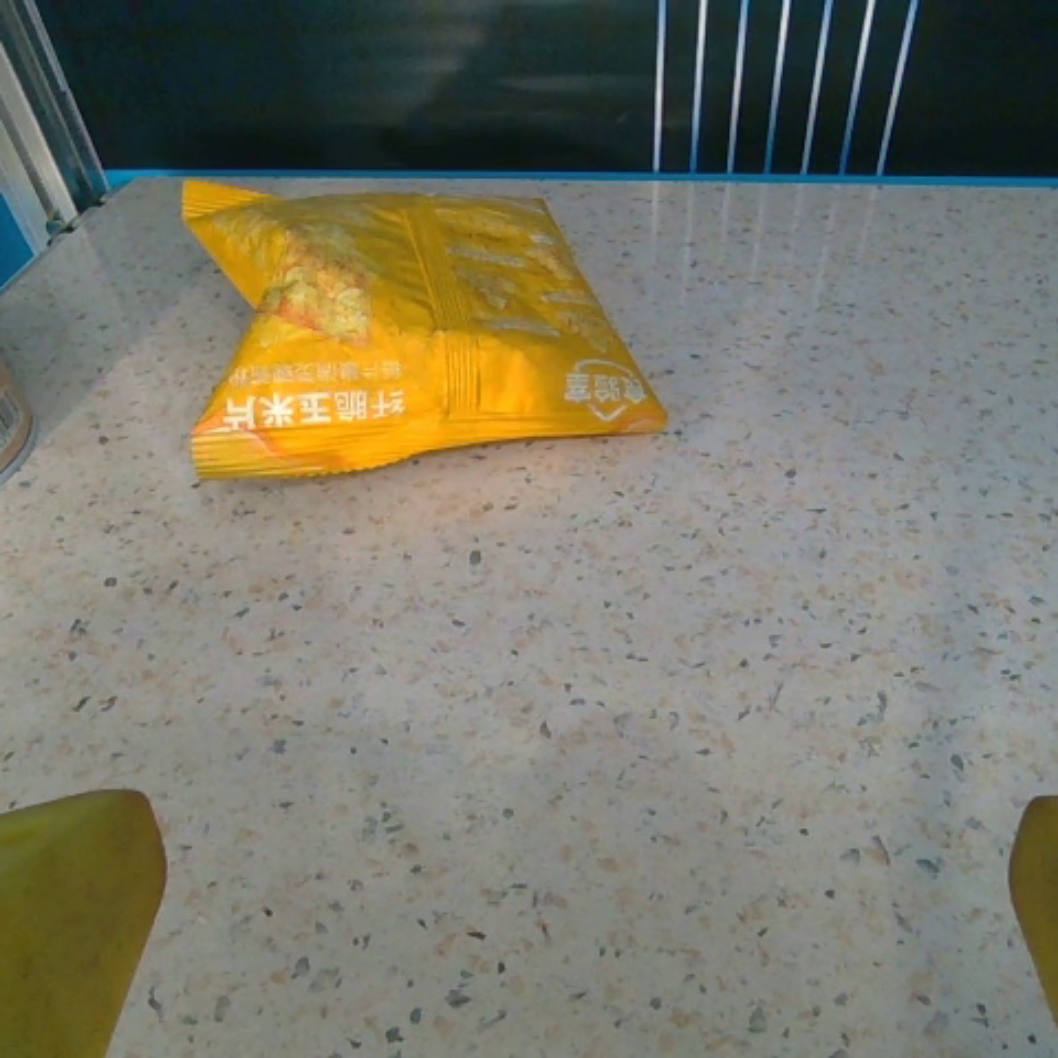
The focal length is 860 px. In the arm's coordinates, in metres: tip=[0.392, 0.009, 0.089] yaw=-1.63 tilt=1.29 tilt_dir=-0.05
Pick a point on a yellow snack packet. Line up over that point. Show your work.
Yellow snack packet: pixel (417, 320)
Going straight down, the gripper lands: below the picture
Offset right in the picture ≈ -0.047 m
Offset up in the picture ≈ 0.168 m
Picture right, in the arm's axes = (cos(yaw), sin(yaw)) = (cos(-1.63), sin(-1.63)) = (-0.059, -0.998)
Picture up, in the arm's axes = (-sin(yaw), cos(yaw)) = (0.998, -0.059)
Move = offset right · picture right + offset up · picture up = -0.047 · (-0.059, -0.998) + 0.168 · (0.998, -0.059) = (0.170, 0.037) m
Goal = tip + move = (0.392, 0.009) + (0.170, 0.037) = (0.562, 0.046) m
Distance to move = √(0.170² + 0.037²) = 0.174 m
Lined up already (within 0.02 m)? 0.174 ≥ 0.02, so no
